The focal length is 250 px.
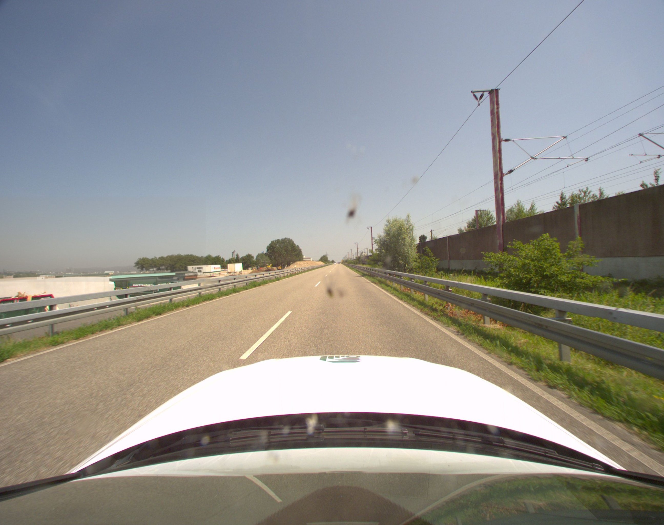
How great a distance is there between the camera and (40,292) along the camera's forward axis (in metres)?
22.0

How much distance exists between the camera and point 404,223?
23012mm

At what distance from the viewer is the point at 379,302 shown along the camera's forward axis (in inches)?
362

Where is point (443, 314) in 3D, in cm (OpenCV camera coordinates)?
(296, 145, 688)

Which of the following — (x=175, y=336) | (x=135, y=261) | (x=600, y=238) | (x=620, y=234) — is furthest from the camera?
(x=135, y=261)

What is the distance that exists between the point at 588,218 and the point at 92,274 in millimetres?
40645

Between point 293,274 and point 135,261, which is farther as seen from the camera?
point 135,261

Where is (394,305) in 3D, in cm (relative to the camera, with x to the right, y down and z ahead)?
(198, 150, 847)

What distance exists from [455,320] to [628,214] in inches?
330

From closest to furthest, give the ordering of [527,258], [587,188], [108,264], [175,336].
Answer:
[175,336] < [527,258] < [108,264] < [587,188]

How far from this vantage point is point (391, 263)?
24100 mm

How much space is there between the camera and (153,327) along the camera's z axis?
6189 mm

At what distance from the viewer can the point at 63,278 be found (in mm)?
23981

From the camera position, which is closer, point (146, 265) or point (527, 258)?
point (527, 258)

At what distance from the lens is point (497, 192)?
1555 centimetres

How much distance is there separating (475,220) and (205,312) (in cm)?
7993

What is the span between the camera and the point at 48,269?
22667 millimetres

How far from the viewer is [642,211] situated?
27.2ft

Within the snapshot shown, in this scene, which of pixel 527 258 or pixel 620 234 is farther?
pixel 620 234

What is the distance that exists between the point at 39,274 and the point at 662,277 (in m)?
39.2

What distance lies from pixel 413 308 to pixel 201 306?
7498 mm

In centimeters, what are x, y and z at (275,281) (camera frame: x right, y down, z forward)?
(-532, 173, 2166)

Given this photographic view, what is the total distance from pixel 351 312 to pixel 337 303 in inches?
72.2
